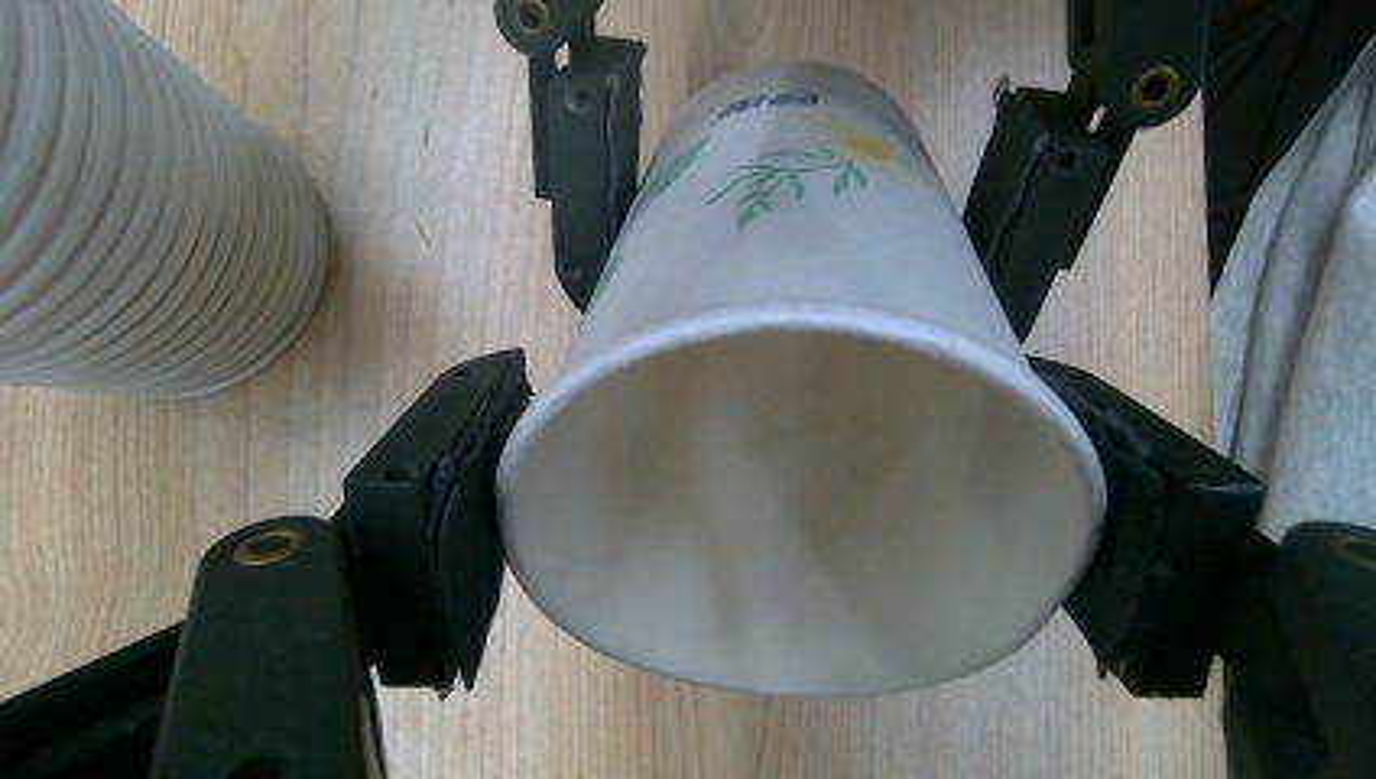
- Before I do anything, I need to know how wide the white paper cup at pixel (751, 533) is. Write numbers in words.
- Six centimetres
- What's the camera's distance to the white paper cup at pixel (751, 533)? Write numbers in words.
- Nine centimetres
